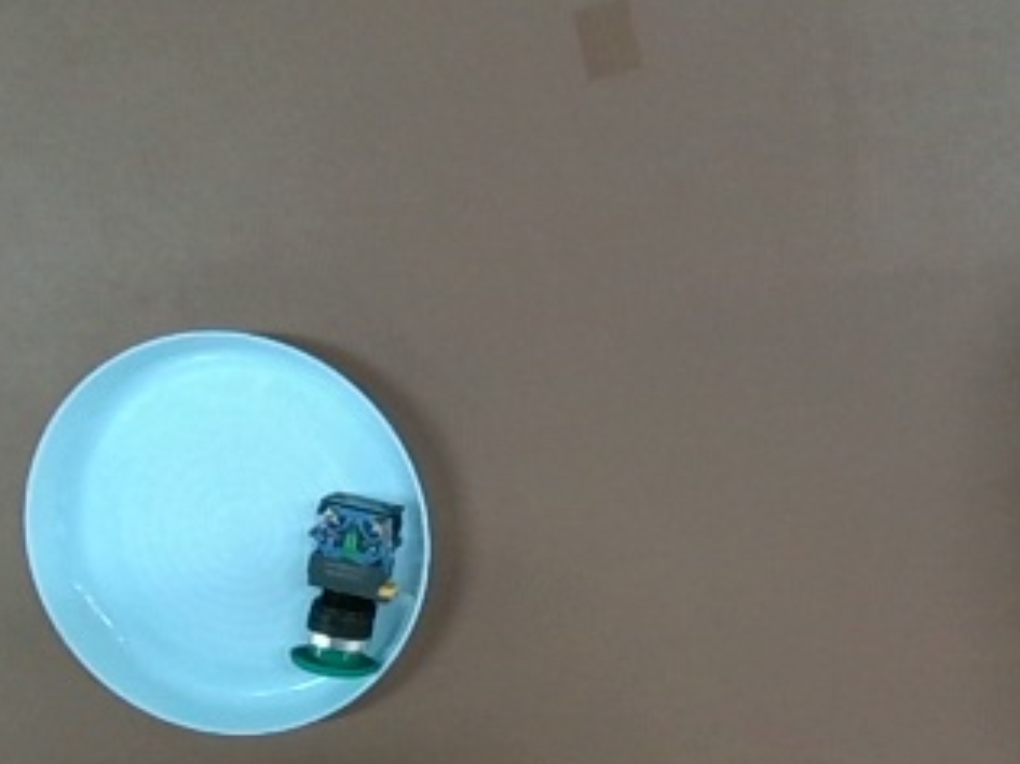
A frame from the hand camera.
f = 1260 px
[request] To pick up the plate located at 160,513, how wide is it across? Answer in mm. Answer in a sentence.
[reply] The plate located at 160,513 is roughly 187 mm across.
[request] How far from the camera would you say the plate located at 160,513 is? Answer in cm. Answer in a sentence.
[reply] Measured from the camera, the plate located at 160,513 is 57.7 cm away.
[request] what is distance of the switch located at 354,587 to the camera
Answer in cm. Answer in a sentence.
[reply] Seen from the camera, the switch located at 354,587 lies at a depth of 55.1 cm.
